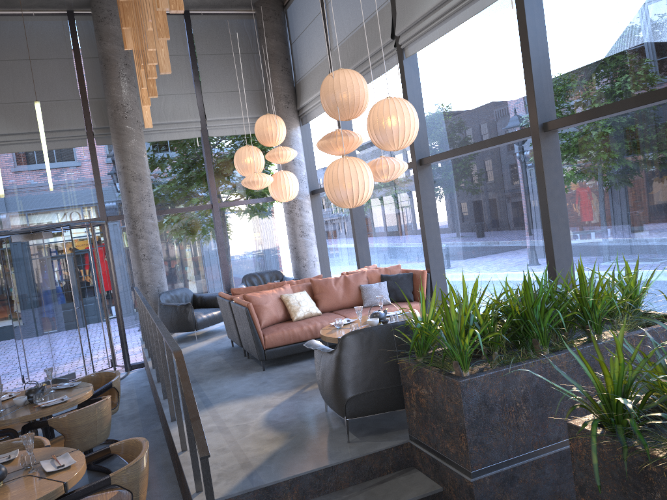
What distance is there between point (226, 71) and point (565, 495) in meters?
8.78

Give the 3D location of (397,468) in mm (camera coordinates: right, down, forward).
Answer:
(410, 1409, 3725)

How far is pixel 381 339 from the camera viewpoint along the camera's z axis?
384cm

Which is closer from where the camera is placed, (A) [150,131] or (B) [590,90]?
(B) [590,90]

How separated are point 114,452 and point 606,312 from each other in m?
3.35

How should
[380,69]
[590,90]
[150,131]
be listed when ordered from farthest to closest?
[150,131] → [380,69] → [590,90]

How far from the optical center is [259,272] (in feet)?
33.4

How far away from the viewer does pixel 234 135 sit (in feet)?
33.4

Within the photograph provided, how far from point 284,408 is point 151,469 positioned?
1.52 m

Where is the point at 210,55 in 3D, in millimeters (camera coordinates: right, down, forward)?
(-2142, -3373, 10022)

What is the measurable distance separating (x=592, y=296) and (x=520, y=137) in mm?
1920

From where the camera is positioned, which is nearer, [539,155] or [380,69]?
[539,155]

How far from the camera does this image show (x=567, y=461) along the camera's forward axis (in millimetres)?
3340

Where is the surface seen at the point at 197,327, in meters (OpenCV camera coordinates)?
(-1.97, 1.12, 8.37)

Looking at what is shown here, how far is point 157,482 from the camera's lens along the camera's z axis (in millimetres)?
4950

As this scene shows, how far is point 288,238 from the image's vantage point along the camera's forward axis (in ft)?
33.4

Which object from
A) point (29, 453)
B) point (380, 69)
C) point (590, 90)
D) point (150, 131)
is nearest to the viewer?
point (29, 453)

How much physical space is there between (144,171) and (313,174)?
2905mm

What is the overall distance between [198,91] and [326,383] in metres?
7.33

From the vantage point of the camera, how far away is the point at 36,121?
9.01 metres

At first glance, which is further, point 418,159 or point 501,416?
point 418,159

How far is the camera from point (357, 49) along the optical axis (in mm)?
7678

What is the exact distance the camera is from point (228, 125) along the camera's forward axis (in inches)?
398
